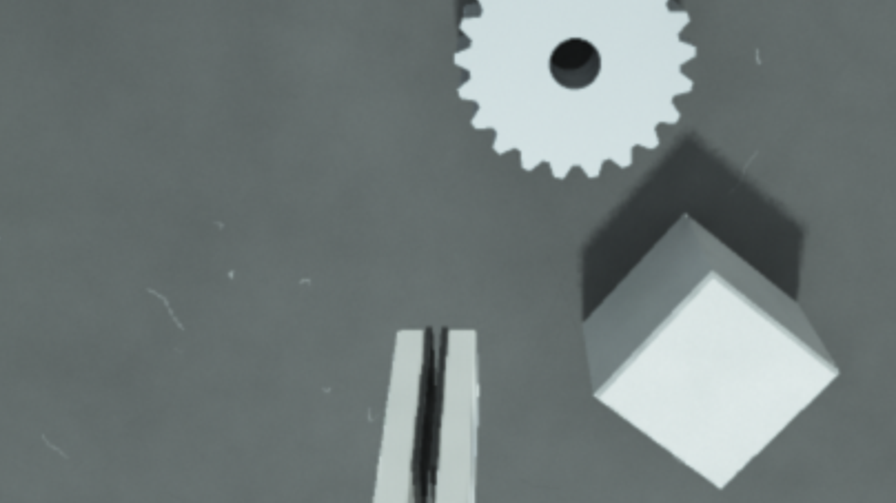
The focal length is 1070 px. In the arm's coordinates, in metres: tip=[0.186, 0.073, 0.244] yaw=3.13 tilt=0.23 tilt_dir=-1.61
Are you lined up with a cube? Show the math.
Cube: pixel (704, 353)
Where the gripper would land: (472, 91)
Offset right in the picture ≈ 0.056 m
Offset up in the picture ≈ -0.054 m
Picture right, in the arm's axes = (cos(yaw), sin(yaw)) = (cos(3.13), sin(3.13)) = (-1.000, 0.012)
Picture up, in the arm's axes = (-sin(yaw), cos(yaw)) = (-0.012, -1.000)
Move = offset right × picture right + offset up × picture up = 0.056 × (-1.000, 0.012) + (-0.054) × (-0.012, -1.000) = (-0.055, 0.055) m
New position = tip + move = (0.186, 0.073) + (-0.055, 0.055) = (0.131, 0.128) m
Length of the move = √((-0.055)² + 0.055²) = 0.078 m
Lined up (within 0.02 m)? 0.078 ≥ 0.02, so no
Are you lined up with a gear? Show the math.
Gear: pixel (586, 94)
Where the gripper would land: (472, 91)
Offset right in the picture ≈ 0.028 m
Offset up in the picture ≈ 0.004 m
Picture right, in the arm's axes = (cos(yaw), sin(yaw)) = (cos(3.13), sin(3.13)) = (-1.000, 0.012)
Picture up, in the arm's axes = (-sin(yaw), cos(yaw)) = (-0.012, -1.000)
Move = offset right × picture right + offset up × picture up = 0.028 × (-1.000, 0.012) + 0.004 × (-0.012, -1.000) = (-0.028, -0.004) m
New position = tip + move = (0.186, 0.073) + (-0.028, -0.004) = (0.158, 0.069) m
Length of the move = √((-0.028)² + (-0.004)²) = 0.028 m
Lined up (within 0.02 m)? 0.028 ≥ 0.02, so no
